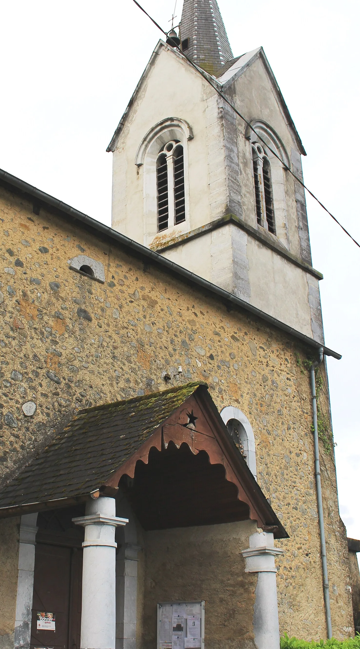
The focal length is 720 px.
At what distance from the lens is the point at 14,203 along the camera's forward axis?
7.83 metres

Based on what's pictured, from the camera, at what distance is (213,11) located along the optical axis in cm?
2003

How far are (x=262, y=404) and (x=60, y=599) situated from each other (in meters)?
4.77

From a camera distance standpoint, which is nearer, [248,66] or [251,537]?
[251,537]

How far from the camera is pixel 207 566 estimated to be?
279 inches

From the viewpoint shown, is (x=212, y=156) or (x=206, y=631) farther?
(x=212, y=156)

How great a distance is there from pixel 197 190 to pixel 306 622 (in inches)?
352

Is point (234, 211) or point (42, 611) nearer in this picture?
point (42, 611)

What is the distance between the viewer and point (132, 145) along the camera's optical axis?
17331mm

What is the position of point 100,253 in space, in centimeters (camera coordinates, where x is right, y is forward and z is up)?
(-96, 879, 86)

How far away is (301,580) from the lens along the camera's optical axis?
34.3ft

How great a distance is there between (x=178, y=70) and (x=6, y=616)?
542 inches

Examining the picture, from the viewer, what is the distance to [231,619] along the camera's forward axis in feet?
22.0

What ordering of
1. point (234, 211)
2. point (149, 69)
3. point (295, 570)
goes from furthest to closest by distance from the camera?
point (149, 69)
point (234, 211)
point (295, 570)

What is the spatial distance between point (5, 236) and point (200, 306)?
11.2 feet

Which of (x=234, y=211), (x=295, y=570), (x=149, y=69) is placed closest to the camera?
(x=295, y=570)

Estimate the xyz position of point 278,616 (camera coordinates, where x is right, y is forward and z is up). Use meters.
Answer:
(1.22, 8.81, -3.60)

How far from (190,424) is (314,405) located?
617cm

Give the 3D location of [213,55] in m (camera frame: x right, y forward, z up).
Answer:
(0.85, 18.46, 6.79)

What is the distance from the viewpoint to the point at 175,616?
7.25 metres

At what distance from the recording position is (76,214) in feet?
27.2

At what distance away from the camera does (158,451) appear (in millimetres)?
7189

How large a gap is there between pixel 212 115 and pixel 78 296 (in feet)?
28.9
